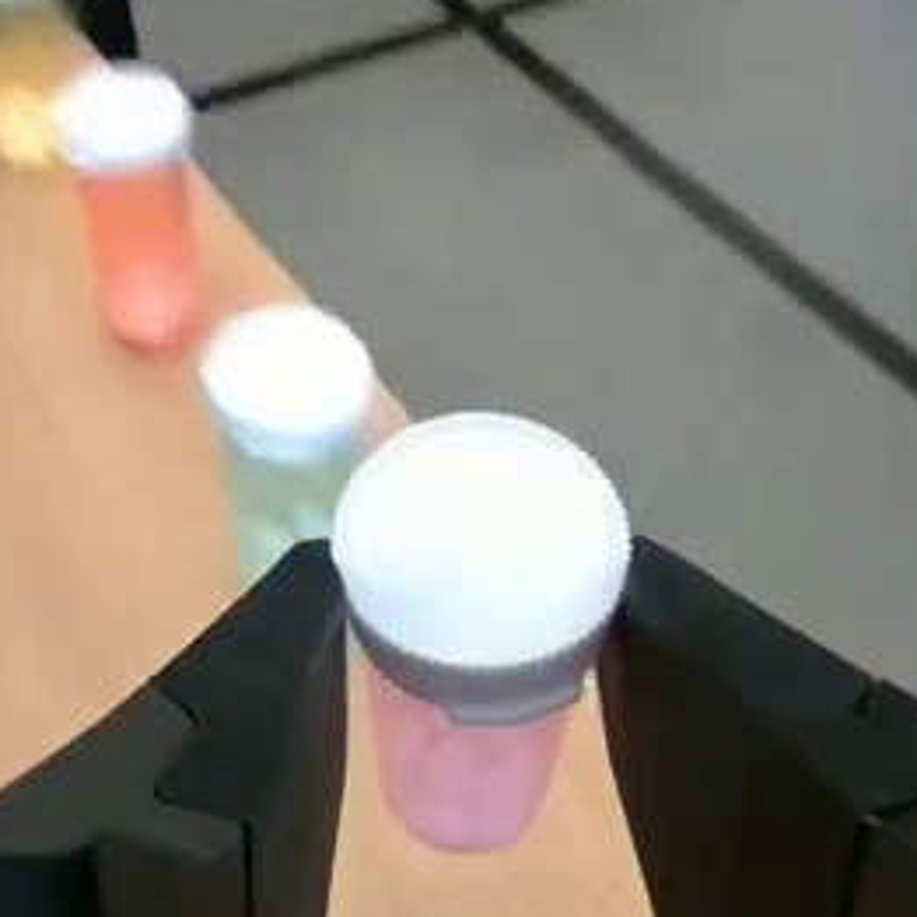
To bring the camera into contact with one of the white round cap near (477, 519) or the pink bottle near (120, 106), which needs less travel?
the white round cap

If a box is put right beside the white round cap near (477, 519) on its right-hand side in the picture, is it horizontally closer to the pink bottle near (120, 106) than the white round cap near (477, 519) is?
no

If this photo were flipped upside down, would the white round cap near (477, 519) appear below the pink bottle near (120, 106)?
no

If you spun the picture half a turn, which of the pink bottle near (120, 106) or the white round cap near (477, 519) would sit higher in the frame?
the white round cap

From the camera's angle, does the pink bottle near (120, 106) head right if it's pushed at the white round cap near (477, 519)?
yes

